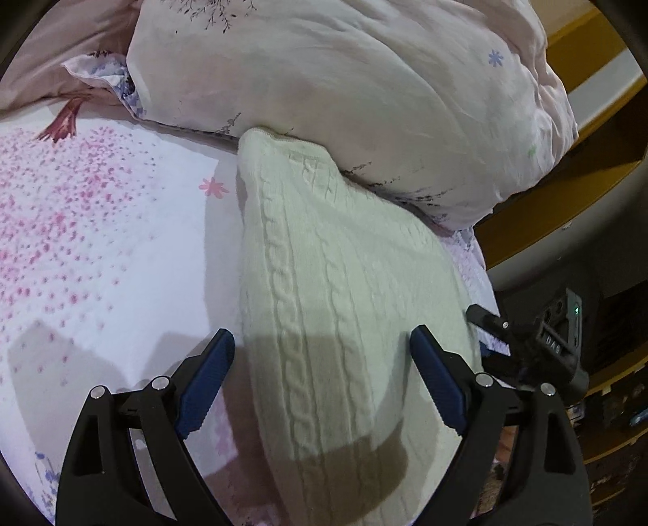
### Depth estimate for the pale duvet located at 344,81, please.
It's 12.9 cm away.

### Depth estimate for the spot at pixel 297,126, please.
It's 16.1 cm away.

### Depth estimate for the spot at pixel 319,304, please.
It's 10.0 cm away.

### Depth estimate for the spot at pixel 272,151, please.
It's 14.4 cm away.

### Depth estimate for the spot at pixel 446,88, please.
It's 13.4 cm away.

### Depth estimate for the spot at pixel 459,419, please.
It's 6.1 cm away.

